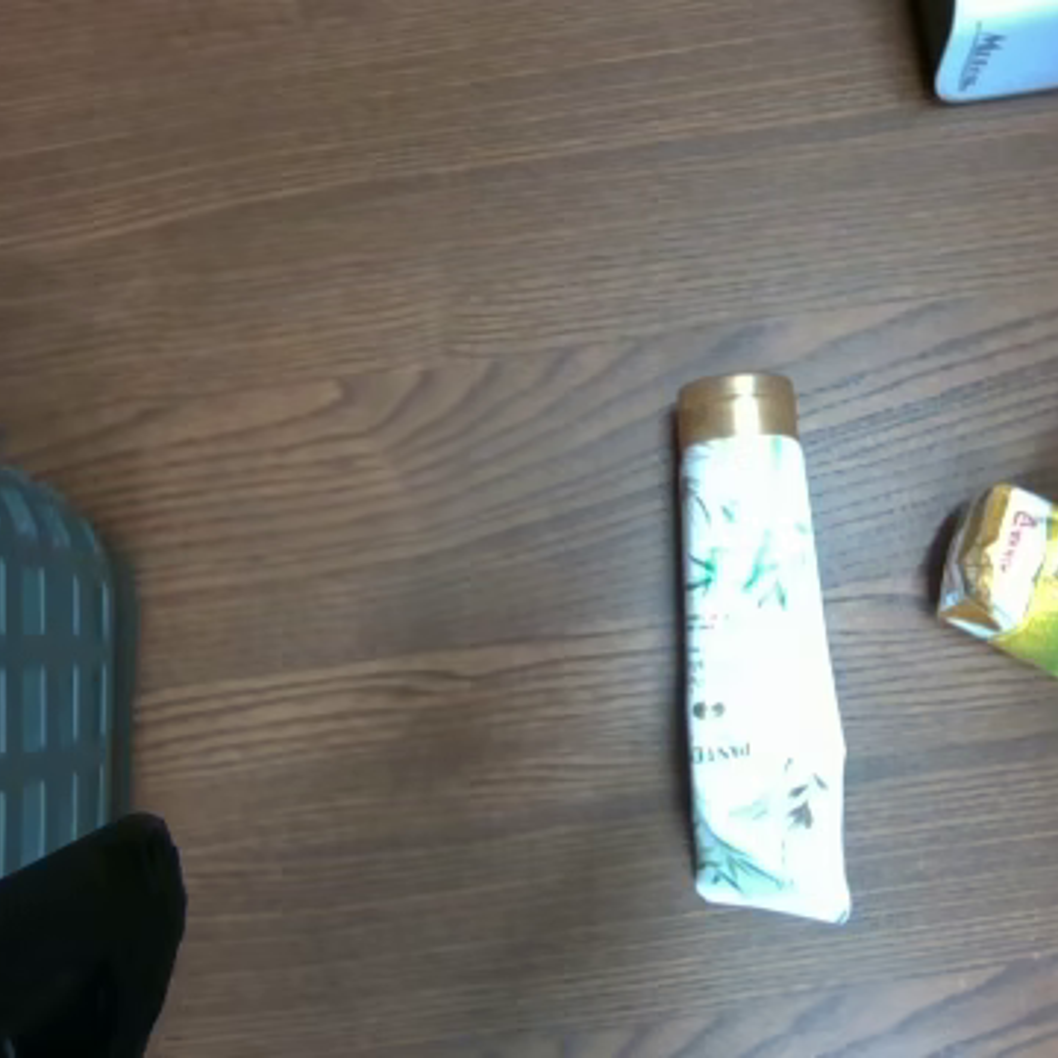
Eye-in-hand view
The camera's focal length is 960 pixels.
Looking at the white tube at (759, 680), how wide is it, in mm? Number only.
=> 53
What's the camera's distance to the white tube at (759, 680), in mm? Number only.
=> 356
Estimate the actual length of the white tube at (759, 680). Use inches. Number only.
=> 8.0
